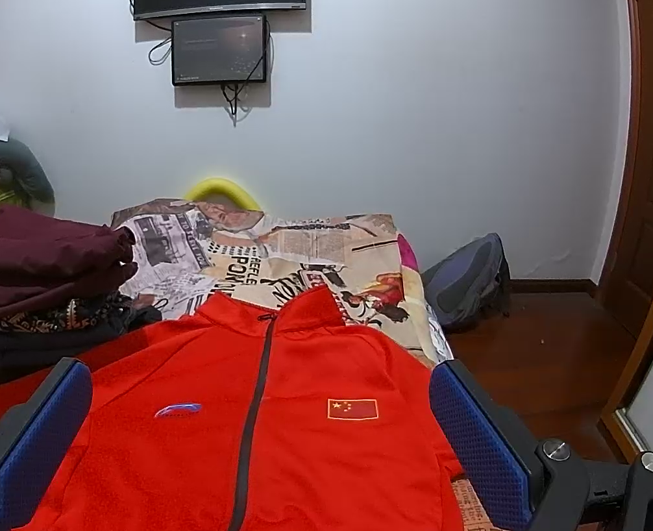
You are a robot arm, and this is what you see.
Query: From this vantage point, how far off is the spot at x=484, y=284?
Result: I'd say 158 cm.
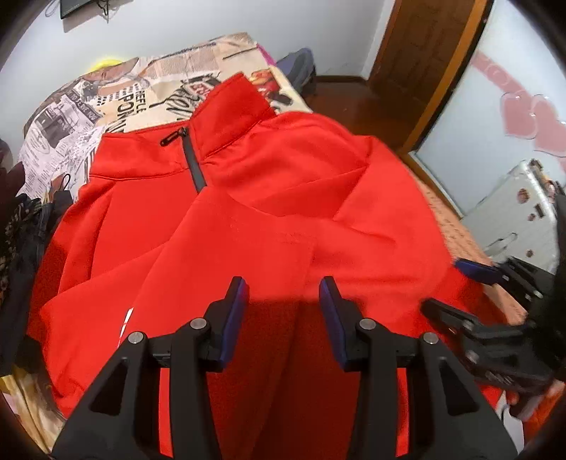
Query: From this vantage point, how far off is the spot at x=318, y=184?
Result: I'd say 18 cm.
